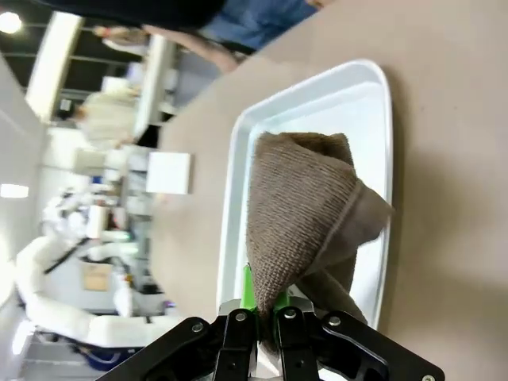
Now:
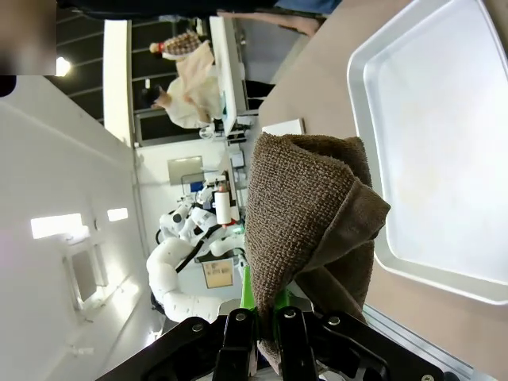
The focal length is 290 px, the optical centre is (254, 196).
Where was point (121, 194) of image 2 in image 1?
[22, 171]
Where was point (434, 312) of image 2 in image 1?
out of view
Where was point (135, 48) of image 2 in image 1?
[86, 26]
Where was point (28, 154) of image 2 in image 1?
out of view
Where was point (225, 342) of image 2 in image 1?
on the gripper
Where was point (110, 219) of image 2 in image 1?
[3, 195]
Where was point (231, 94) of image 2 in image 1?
[147, 103]
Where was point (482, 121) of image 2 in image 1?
hidden
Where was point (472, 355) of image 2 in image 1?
out of view
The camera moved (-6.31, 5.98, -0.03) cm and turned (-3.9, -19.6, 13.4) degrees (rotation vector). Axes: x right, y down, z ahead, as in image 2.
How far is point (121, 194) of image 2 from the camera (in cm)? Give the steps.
Same point in image 1: (22, 171)
Lens distortion: too large to triangulate
Depth by eye ~ 471.7 cm
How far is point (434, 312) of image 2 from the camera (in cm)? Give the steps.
Same point in image 1: out of view, so can't triangulate
Depth by eye ~ 34.9 cm
